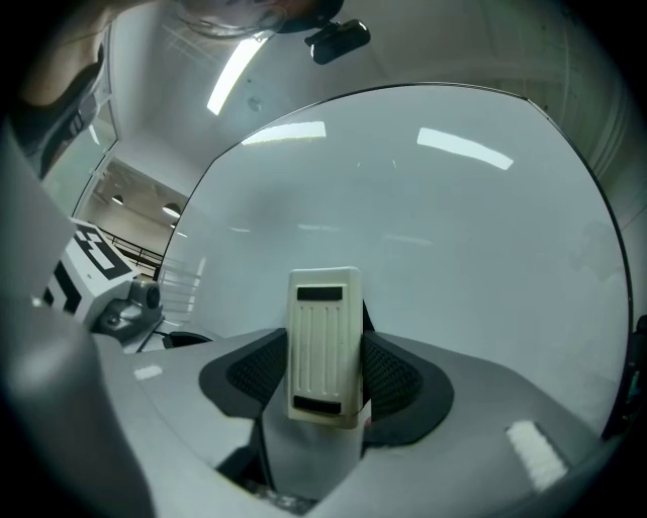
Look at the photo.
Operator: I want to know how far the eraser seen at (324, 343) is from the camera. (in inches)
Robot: Approximately 3.4 in.
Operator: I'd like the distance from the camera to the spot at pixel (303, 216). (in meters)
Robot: Approximately 0.202 m.
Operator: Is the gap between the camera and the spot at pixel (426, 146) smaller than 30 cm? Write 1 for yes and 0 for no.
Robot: 1
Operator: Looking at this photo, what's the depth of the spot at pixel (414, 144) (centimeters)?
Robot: Approximately 17.1 cm.
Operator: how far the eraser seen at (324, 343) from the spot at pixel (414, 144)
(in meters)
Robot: Approximately 0.263 m.
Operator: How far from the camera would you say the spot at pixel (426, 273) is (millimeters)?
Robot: Approximately 121 mm.
